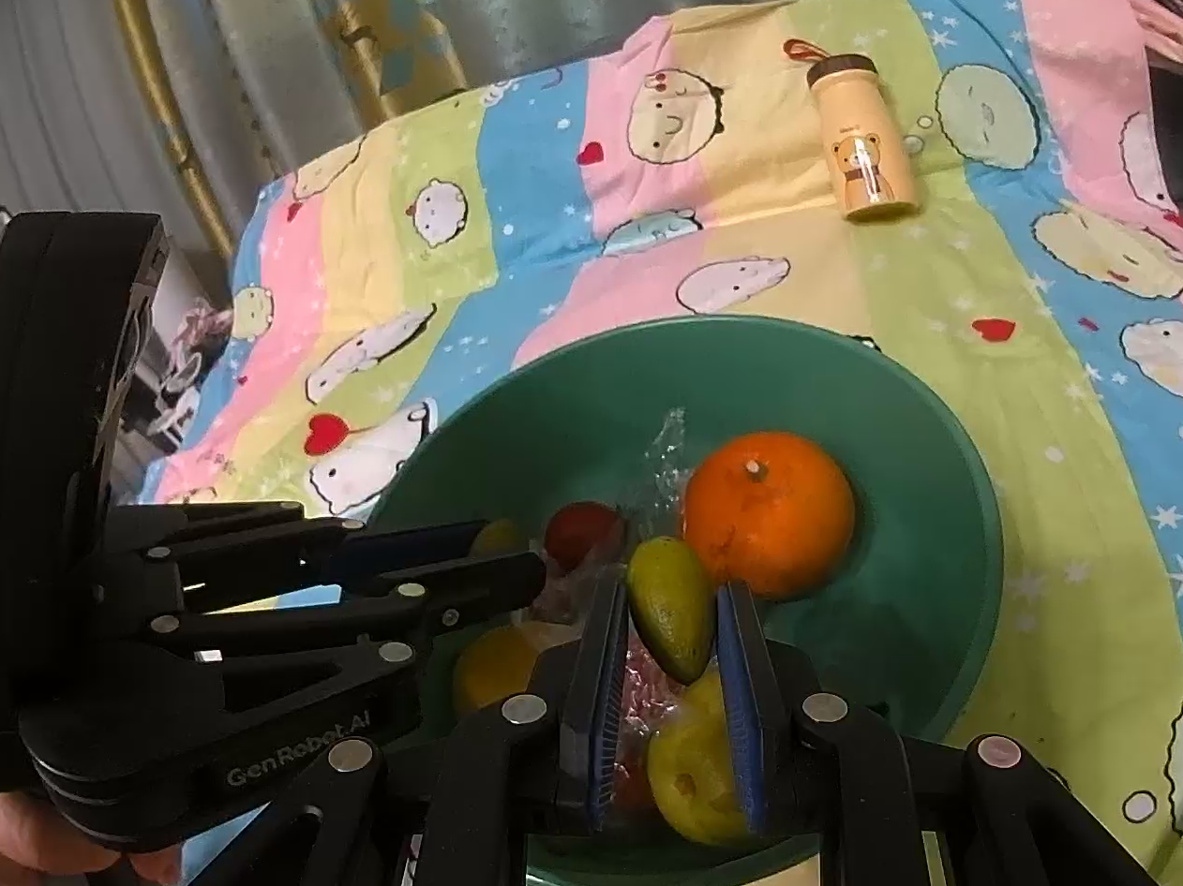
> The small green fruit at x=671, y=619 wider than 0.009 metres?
Yes
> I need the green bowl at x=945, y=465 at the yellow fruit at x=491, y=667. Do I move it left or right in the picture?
Left
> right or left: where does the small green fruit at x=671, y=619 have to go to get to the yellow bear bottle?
Right
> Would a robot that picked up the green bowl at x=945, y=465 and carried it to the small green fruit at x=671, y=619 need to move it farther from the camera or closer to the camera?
Closer
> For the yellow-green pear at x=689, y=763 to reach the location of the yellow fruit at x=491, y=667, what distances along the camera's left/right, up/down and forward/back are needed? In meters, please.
Left: 0.063 metres, up: 0.012 metres and forward: 0.036 metres
